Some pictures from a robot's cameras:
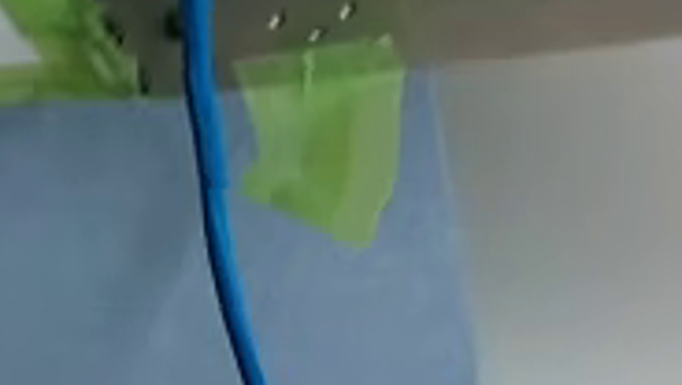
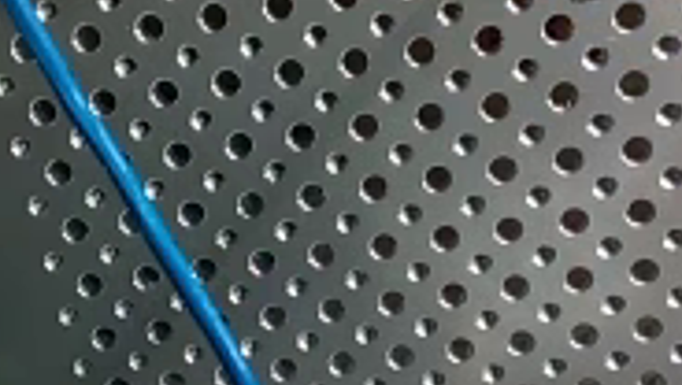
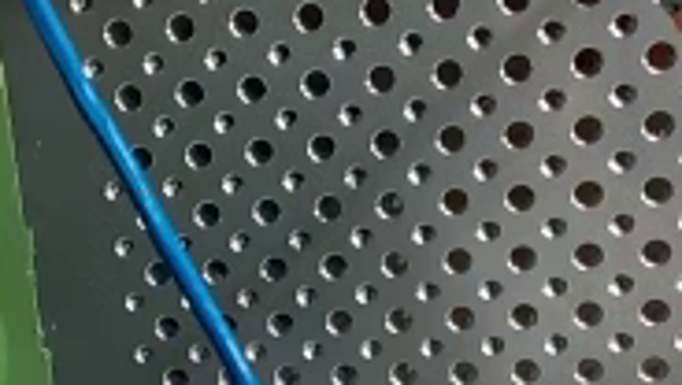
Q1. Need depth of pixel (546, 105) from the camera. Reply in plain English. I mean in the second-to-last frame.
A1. It's 34.4 centimetres away.

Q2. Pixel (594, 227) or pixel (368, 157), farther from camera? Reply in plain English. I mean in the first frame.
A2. Pixel (594, 227) lies farther out.

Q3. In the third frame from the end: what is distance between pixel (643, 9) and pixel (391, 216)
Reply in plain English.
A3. About 20.6 centimetres.

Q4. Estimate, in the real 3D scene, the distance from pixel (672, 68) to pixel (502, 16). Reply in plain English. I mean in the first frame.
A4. About 20.0 centimetres.

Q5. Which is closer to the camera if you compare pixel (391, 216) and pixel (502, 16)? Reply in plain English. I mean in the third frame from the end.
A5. That's pixel (502, 16).

